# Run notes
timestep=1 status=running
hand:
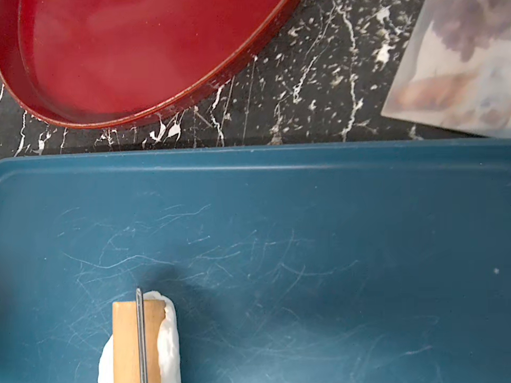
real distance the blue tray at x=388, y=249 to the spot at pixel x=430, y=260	1.7 cm
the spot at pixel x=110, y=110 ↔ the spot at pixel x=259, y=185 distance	12.9 cm
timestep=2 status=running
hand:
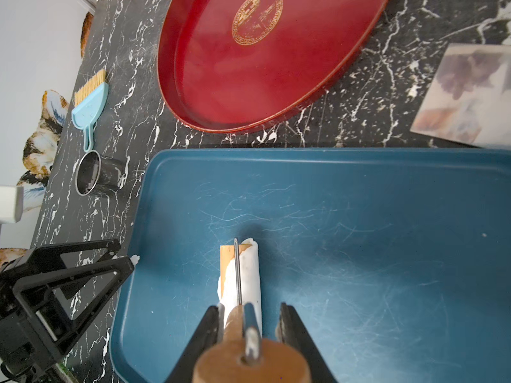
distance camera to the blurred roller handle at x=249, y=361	5.7 cm
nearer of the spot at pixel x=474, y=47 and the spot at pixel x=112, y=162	the spot at pixel x=474, y=47
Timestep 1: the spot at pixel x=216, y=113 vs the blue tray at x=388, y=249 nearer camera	the blue tray at x=388, y=249
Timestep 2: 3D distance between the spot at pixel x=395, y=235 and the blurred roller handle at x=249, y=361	15.2 cm
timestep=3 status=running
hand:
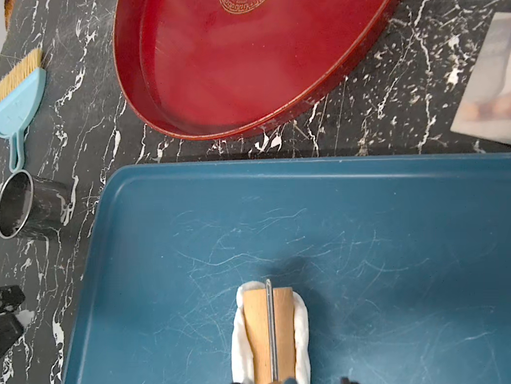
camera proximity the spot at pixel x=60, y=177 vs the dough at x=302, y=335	the dough at x=302, y=335
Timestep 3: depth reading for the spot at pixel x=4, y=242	44.8 cm
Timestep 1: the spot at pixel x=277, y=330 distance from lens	19.0 cm
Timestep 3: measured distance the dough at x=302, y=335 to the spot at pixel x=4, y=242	42.6 cm
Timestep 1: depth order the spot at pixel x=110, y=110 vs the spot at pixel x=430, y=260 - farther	the spot at pixel x=110, y=110
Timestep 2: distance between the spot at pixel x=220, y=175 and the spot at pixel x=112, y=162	22.1 cm
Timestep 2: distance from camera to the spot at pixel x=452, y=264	14.6 cm
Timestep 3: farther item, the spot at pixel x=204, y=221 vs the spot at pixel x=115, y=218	the spot at pixel x=115, y=218
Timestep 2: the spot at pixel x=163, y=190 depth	28.4 cm
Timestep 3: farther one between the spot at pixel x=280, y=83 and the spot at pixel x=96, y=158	the spot at pixel x=96, y=158
